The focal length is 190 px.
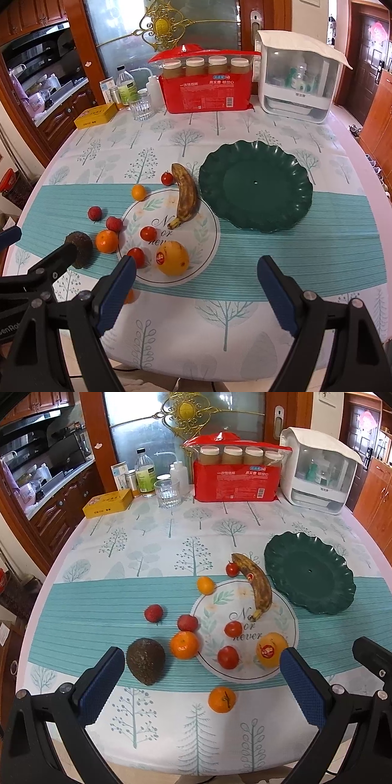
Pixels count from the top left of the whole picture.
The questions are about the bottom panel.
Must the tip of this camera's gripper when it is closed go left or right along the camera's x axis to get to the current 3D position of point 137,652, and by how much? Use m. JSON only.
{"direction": "left", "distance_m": 0.085}

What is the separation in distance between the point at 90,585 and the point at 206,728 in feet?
1.275

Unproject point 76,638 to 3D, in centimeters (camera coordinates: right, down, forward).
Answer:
(-24.9, 10.1, 31.7)

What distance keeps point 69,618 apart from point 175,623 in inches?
9.86

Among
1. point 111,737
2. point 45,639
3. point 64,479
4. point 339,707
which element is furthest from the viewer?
point 64,479

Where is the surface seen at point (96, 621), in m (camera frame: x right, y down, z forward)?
(-0.205, 0.068, 0.338)

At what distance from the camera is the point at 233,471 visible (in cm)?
46.7

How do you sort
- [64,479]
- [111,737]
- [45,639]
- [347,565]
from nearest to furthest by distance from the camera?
[111,737]
[45,639]
[347,565]
[64,479]

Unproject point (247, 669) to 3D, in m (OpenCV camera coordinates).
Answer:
(0.084, 0.131, 0.270)

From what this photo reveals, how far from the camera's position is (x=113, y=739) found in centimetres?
20.5

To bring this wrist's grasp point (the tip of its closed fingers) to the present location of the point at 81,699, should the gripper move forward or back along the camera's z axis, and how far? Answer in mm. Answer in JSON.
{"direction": "back", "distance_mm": 70}

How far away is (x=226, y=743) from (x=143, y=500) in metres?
0.750

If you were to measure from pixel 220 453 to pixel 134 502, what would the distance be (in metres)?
0.364

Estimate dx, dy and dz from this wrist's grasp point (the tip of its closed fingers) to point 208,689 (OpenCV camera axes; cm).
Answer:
(1.6, 11.7, 12.8)

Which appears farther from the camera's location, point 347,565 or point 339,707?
point 347,565

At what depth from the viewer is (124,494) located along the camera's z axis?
1.904 feet

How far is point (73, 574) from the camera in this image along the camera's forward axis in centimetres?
42.6

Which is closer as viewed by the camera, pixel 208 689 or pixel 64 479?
pixel 208 689

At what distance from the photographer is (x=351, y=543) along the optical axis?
439mm

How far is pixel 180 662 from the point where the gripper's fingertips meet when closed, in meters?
0.178

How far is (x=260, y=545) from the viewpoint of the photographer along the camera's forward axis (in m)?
0.435

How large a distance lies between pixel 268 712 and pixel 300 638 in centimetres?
14.4

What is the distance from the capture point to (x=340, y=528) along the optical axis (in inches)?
19.19

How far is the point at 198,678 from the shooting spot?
0.269 metres

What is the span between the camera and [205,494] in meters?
0.544

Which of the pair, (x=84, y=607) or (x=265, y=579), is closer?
(x=265, y=579)

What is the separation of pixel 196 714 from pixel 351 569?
51.3 cm
